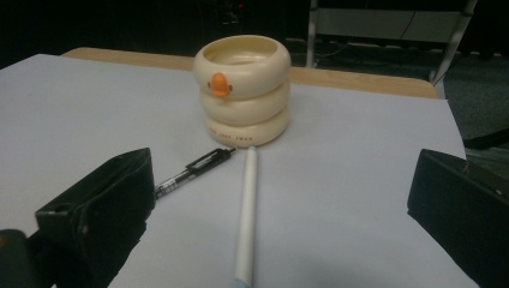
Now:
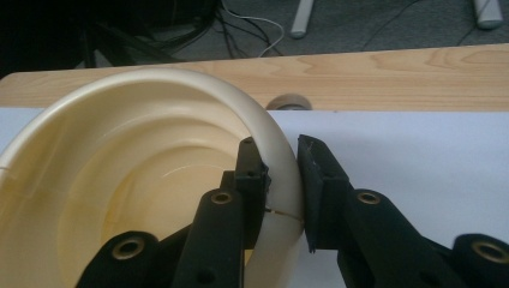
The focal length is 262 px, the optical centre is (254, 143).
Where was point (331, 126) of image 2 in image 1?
[294, 89]
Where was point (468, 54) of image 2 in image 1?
[378, 78]
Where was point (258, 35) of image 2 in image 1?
hidden
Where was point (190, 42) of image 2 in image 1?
hidden
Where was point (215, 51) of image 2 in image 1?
hidden
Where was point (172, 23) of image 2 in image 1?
hidden
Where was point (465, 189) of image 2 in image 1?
[353, 116]
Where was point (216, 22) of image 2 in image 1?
hidden
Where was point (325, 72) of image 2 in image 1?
[299, 75]
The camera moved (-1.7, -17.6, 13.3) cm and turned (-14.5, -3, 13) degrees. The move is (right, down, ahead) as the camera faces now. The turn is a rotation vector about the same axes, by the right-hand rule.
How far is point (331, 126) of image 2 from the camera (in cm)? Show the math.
Same point in image 1: (294, 89)
Lens distortion: small
Corrected for the turn = (294, 89) rotated by (14.5, 3, -13) degrees = (290, 4)
Disparity in y = 4 − 126 = -122 px
Pixels from centre = 4 − 143 = -139 px
Depth = (focal length × move down − pixels from centre × move ahead) ÷ disparity = (262 × (-17.6) − (-139) × 13.3) ÷ (-122) = (-4611.2 − (-1848.7)) ÷ (-122) = -2762.5 ÷ (-122) = 22.6 cm
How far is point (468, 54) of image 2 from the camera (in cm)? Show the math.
Same point in image 1: (378, 78)
Lens distortion: small
Corrected for the turn = (378, 78) rotated by (14.5, 3, -13) degrees = (383, -35)
Disparity in y = -35 − 54 = -89 px
Pixels from centre = -35 − 143 = -178 px
Depth = (focal length × move down − pixels from centre × move ahead) ÷ disparity = (262 × (-17.6) − (-178) × 13.3) ÷ (-89) = (-4611.2 − (-2367.4)) ÷ (-89) = -2243.8 ÷ (-89) = 25.2 cm
